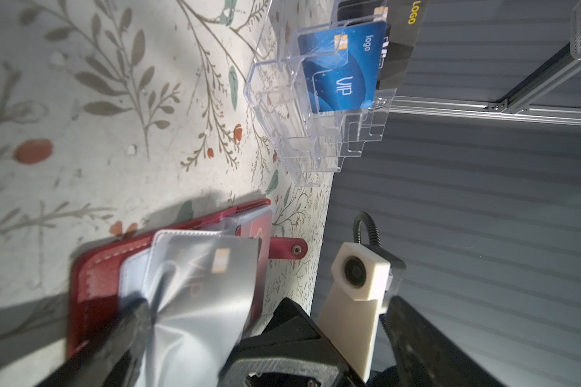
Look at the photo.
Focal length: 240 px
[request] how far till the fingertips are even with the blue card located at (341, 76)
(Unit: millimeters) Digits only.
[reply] 135
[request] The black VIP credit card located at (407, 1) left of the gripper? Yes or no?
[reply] no
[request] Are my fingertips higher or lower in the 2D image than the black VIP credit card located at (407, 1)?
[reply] lower
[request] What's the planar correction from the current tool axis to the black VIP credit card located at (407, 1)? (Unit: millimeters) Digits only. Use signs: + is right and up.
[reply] (87, 110)
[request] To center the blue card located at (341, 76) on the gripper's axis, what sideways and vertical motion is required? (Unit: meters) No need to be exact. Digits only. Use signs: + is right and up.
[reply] (0.06, 0.07)
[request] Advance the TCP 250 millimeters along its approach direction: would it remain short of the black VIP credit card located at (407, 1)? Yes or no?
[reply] no
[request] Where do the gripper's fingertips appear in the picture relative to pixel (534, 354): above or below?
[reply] above
